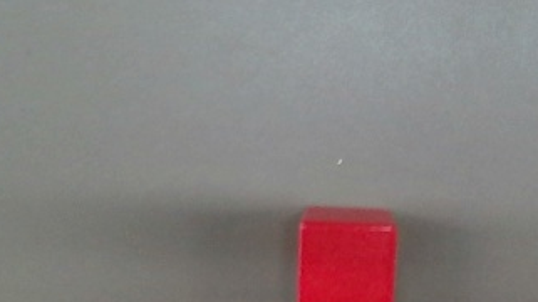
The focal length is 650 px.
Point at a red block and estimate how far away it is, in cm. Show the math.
Position in the image: (347, 247)
Edges: (299, 259), (395, 263)
Size in the image = √((395 − 299)² + (263 − 259)²) = 96 px
Actual size ≈ 4.9 cm
Depth = focal length × actual size ÷ size in the image = 650 × 4.9 ÷ 96 = 33.2 cm
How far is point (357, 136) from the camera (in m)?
0.36
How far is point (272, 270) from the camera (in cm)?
38.2
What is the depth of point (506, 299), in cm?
38.6
